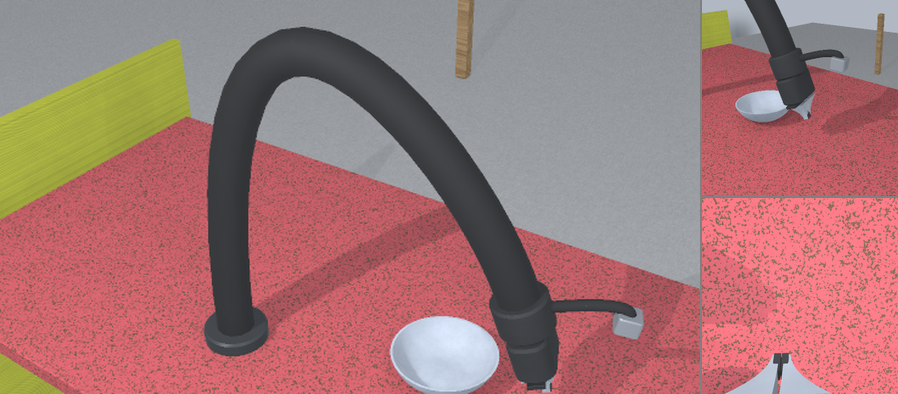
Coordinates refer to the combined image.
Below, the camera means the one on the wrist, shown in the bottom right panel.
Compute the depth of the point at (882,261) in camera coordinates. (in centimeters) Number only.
15.3
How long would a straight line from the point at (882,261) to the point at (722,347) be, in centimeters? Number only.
19.8
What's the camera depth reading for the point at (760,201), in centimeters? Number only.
14.2
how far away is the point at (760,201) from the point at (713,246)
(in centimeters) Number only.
6.5
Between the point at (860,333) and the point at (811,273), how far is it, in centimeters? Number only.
8.8
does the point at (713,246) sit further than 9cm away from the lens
Yes.
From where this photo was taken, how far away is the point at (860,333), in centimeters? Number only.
16.6
